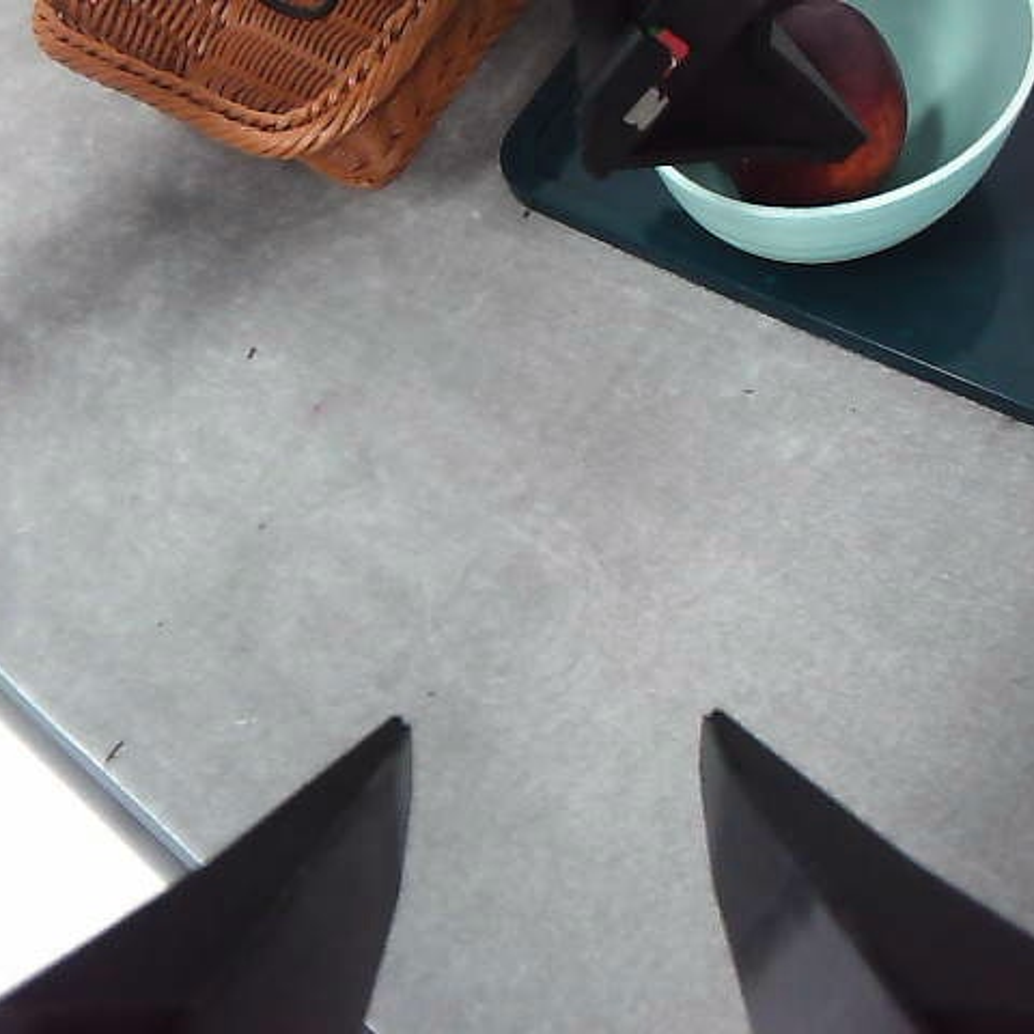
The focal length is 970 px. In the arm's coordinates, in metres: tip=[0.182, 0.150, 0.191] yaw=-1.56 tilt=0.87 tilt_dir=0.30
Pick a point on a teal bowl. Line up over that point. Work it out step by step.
Teal bowl: at (968, 54)
Going straight down, the gripper lands at: (748, 880)
Gap right in the picture: about 0.092 m
Gap up in the picture: about 0.230 m
Picture right, in the arm's axes = (cos(yaw), sin(yaw)) = (cos(-1.56), sin(-1.56)) = (0.011, -1.000)
Picture up, in the arm's axes = (-sin(yaw), cos(yaw)) = (1.000, 0.011)
Move = gap right * picture right + gap up * picture up = 0.092 * (0.011, -1.000) + 0.230 * (1.000, 0.011) = (0.231, -0.089) m
New position = tip + move = (0.182, 0.150) + (0.231, -0.089) = (0.413, 0.061) m
Distance to move = sqrt(0.231^2 + (-0.089)^2) = 0.248 m
Lined up already (within 0.02 m)? 0.248 >= 0.02, so no
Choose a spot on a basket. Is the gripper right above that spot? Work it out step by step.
Basket: at (341, 91)
Going straight down, the gripper lands at: (748, 880)
Gap right in the picture: about -0.106 m
Gap up in the picture: about 0.249 m
Picture right, in the arm's axes = (cos(yaw), sin(yaw)) = (cos(-1.56), sin(-1.56)) = (0.011, -1.000)
Picture up, in the arm's axes = (-sin(yaw), cos(yaw)) = (1.000, 0.011)
Move = gap right * picture right + gap up * picture up = -0.106 * (0.011, -1.000) + 0.249 * (1.000, 0.011) = (0.248, 0.109) m
New position = tip + move = (0.182, 0.150) + (0.248, 0.109) = (0.430, 0.259) m
Distance to move = sqrt(0.248^2 + 0.109^2) = 0.271 m
Lined up (within 0.02 m)? 0.271 >= 0.02, so no
